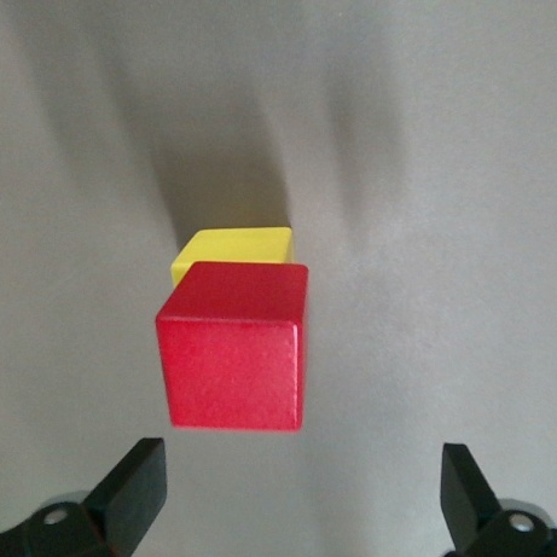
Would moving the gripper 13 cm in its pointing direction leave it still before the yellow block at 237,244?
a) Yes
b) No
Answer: b) No
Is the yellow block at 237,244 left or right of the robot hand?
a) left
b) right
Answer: a) left
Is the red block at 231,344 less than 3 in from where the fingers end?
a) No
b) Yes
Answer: b) Yes
